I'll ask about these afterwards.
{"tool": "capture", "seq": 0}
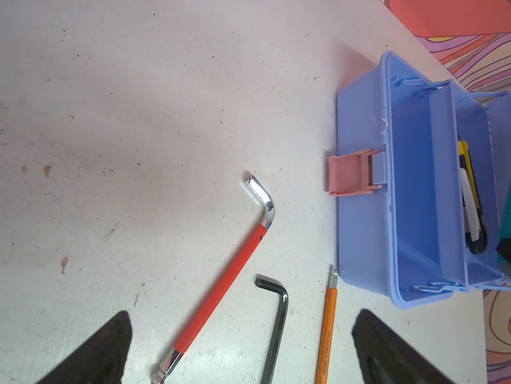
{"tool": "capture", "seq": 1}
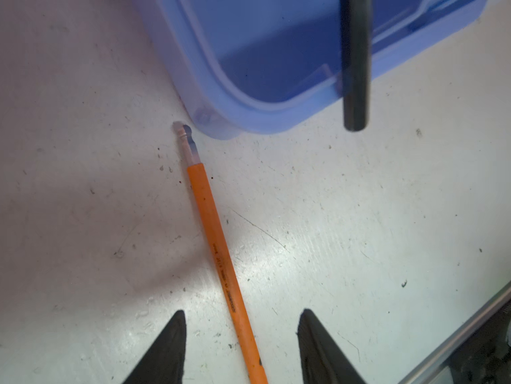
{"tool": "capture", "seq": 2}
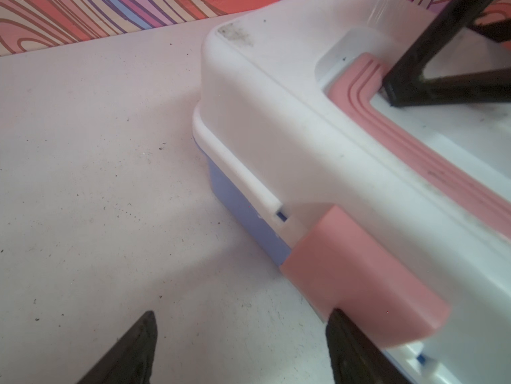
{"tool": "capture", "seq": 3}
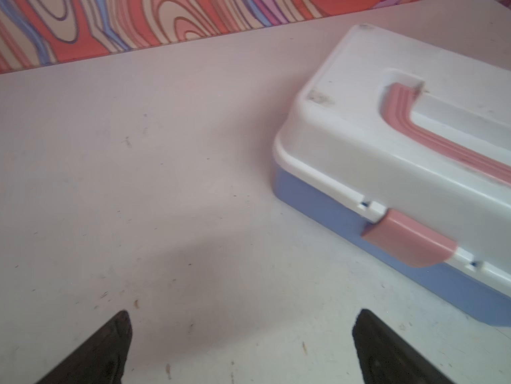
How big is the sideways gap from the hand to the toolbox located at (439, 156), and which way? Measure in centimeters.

12.9 centimetres to the right

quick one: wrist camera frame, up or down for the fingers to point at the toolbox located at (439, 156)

Up

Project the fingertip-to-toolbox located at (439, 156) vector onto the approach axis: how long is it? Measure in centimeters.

About 7.6 centimetres

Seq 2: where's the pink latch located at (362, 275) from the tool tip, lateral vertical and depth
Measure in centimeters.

4.3 centimetres to the right; 3.0 centimetres up; 0.3 centimetres back

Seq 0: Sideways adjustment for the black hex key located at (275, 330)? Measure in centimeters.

3.8 centimetres to the right

